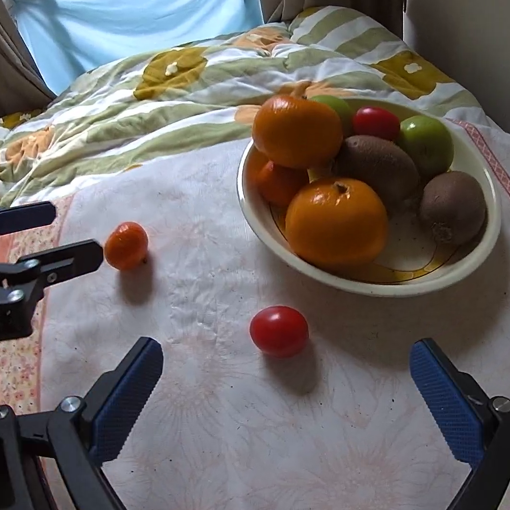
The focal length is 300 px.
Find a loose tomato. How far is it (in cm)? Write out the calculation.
Pixel: (278, 330)
Edge pixels: (249, 332), (308, 332)
Size in the image = 308 − 249 = 59 px
True size ≈ 3.3 cm
Distance from the camera = focal length × true size / size in the image = 300 × 3.3 / 59 = 16.8 cm
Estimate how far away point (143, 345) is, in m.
0.099
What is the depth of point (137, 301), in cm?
19.9
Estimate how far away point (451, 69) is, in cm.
79.0
